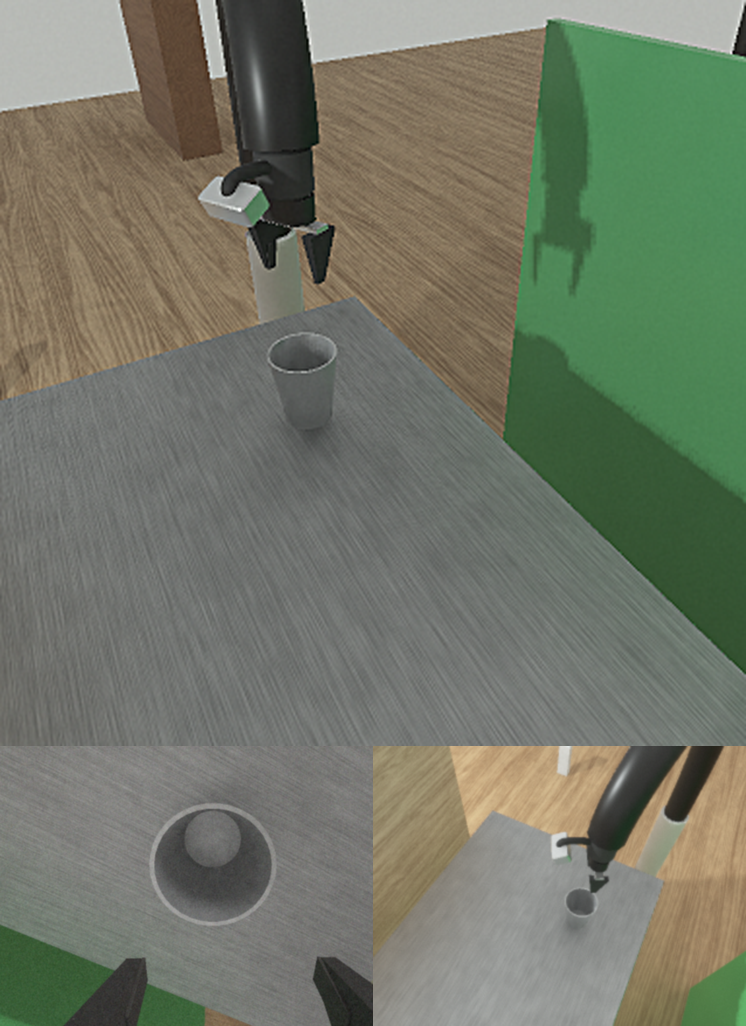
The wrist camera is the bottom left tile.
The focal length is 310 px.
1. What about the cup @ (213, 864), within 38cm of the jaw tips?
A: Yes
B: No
A
